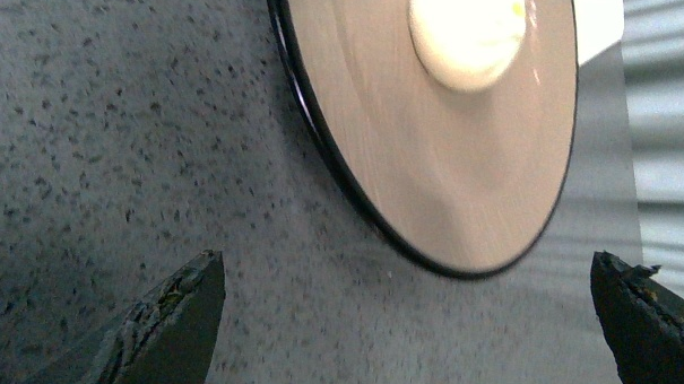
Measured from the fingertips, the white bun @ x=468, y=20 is 4.3 inches away.
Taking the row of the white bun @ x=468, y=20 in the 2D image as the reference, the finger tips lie below it.
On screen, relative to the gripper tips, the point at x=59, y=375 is lower.
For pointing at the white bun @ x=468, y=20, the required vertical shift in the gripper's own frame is up.
